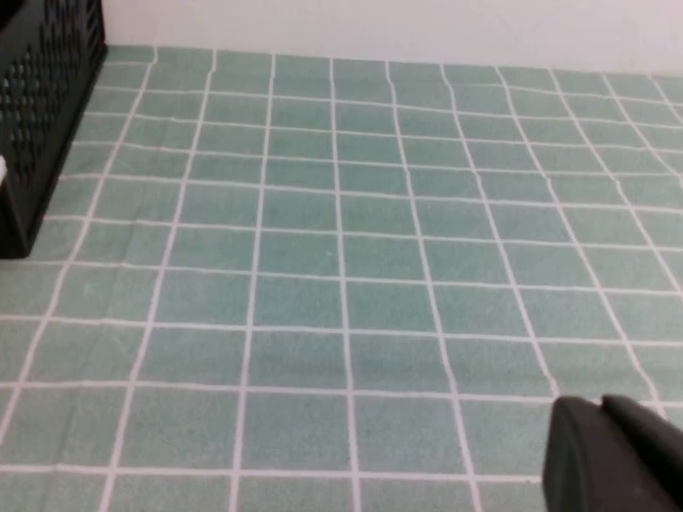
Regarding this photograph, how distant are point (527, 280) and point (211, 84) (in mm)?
276

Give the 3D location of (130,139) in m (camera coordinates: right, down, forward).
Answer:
(-0.132, -0.082, 0.425)

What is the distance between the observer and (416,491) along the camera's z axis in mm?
262

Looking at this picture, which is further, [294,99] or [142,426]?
[294,99]

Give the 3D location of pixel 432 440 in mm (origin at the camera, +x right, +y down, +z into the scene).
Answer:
(43, 77, 280)

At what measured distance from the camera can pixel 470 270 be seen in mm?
362

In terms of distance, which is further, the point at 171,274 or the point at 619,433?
the point at 171,274

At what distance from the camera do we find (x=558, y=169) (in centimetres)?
44.8

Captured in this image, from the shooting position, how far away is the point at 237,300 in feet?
1.08

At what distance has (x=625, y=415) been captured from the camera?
103 mm

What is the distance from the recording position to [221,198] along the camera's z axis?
0.39 m

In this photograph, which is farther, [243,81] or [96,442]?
[243,81]

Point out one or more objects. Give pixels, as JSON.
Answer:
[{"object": "book holder", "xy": [48, 95]}]

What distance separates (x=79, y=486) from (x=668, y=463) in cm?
22.4

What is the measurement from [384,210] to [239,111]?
14.2cm

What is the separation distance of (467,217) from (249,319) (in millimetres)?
157

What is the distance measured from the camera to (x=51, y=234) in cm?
35.1

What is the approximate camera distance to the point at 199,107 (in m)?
0.46
